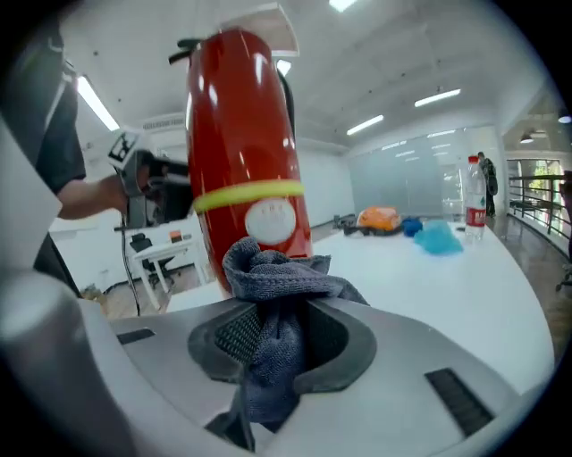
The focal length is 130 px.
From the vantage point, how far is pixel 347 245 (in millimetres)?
452

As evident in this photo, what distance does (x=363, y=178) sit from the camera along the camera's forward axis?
14.446ft

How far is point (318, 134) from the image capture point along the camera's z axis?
3.839 m

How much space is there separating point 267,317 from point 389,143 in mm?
5411

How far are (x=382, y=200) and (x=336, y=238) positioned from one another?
184.74 inches

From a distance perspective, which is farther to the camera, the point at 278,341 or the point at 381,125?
the point at 381,125

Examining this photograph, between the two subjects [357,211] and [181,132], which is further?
[357,211]

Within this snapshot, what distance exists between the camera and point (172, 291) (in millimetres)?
1791

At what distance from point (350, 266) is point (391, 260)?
0.351 ft

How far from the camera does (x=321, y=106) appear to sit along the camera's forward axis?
3058 mm

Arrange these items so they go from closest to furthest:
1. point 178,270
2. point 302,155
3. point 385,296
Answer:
point 385,296, point 178,270, point 302,155

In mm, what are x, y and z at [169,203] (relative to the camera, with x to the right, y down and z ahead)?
(-181, -37, 175)

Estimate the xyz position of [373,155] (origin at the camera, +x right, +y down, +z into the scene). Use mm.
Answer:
(3088, -2461, 3860)

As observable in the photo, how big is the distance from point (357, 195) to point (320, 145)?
2351 millimetres

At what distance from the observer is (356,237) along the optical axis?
0.502 meters

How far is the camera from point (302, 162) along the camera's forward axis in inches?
160.51

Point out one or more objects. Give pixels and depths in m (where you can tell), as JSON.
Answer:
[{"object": "red cylinder", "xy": [240, 153]}, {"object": "cloth", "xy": [273, 285], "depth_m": 0.083}]

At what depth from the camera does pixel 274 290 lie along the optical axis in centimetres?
8.2
